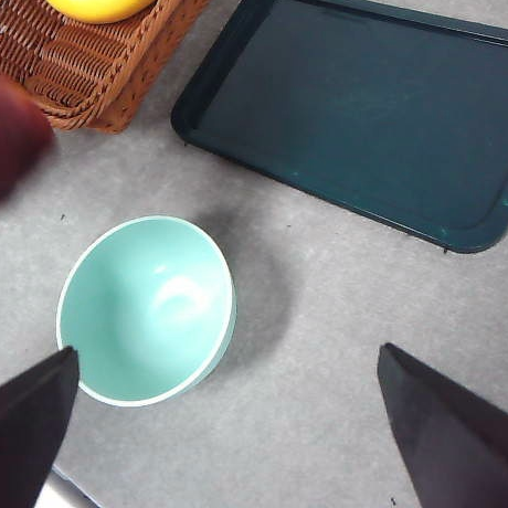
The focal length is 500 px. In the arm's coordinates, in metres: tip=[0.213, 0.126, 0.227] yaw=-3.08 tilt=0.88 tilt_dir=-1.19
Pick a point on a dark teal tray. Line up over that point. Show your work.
Dark teal tray: pixel (412, 118)
Going straight down, the gripper lands at: (350, 433)
Error right in the picture ≈ 0.066 m
Error up in the picture ≈ 0.203 m
Picture right, in the arm's axes = (cos(yaw), sin(yaw)) = (cos(-3.08), sin(-3.08)) = (-0.998, -0.062)
Picture up, in the arm's axes = (-sin(yaw), cos(yaw)) = (0.062, -0.998)
Move = error right × picture right + error up × picture up = 0.066 × (-0.998, -0.062) + 0.203 × (0.062, -0.998) = (-0.053, -0.207) m
New position = tip + move = (0.213, 0.126) + (-0.053, -0.207) = (0.160, -0.081) m
Length of the move = √((-0.053)² + (-0.207)²) = 0.214 m
Lined up before moving (within 0.02 m)? 0.214 ≥ 0.02, so no
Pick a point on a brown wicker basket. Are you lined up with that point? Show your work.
Brown wicker basket: pixel (88, 74)
Going straight down, the gripper lands at: (350, 433)
Error right in the picture ≈ -0.205 m
Error up in the picture ≈ 0.315 m
Picture right, in the arm's axes = (cos(yaw), sin(yaw)) = (cos(-3.08), sin(-3.08)) = (-0.998, -0.062)
Picture up, in the arm's axes = (-sin(yaw), cos(yaw)) = (0.062, -0.998)
Move = error right × picture right + error up × picture up = -0.205 × (-0.998, -0.062) + 0.315 × (0.062, -0.998) = (0.224, -0.302) m
New position = tip + move = (0.213, 0.126) + (0.224, -0.302) = (0.437, -0.176) m
Length of the move = √(0.224² + (-0.302)²) = 0.376 m
Lined up (within 0.02 m)? 0.376 ≥ 0.02, so no
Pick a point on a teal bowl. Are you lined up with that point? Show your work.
Teal bowl: pixel (147, 311)
Going straight down, the gripper lands at: (350, 433)
Error right in the picture ≈ -0.136 m
Error up in the picture ≈ 0.085 m
Picture right, in the arm's axes = (cos(yaw), sin(yaw)) = (cos(-3.08), sin(-3.08)) = (-0.998, -0.062)
Picture up, in the arm's axes = (-sin(yaw), cos(yaw)) = (0.062, -0.998)
Move = error right × picture right + error up × picture up = -0.136 × (-0.998, -0.062) + 0.085 × (0.062, -0.998) = (0.141, -0.076) m
New position = tip + move = (0.213, 0.126) + (0.141, -0.076) = (0.354, 0.050) m
Length of the move = √(0.141² + (-0.076)²) = 0.160 m
Lined up (within 0.02 m)? 0.160 ≥ 0.02, so no
